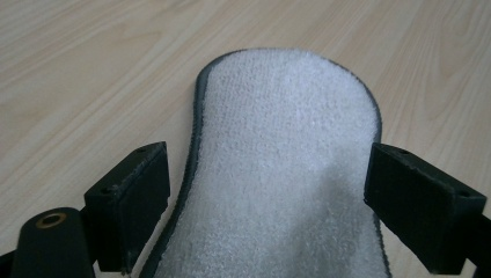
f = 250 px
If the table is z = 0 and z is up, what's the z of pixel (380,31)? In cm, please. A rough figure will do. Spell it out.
Zero centimetres
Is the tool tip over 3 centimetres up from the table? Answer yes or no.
No
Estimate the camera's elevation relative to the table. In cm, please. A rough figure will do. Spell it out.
Twelve centimetres
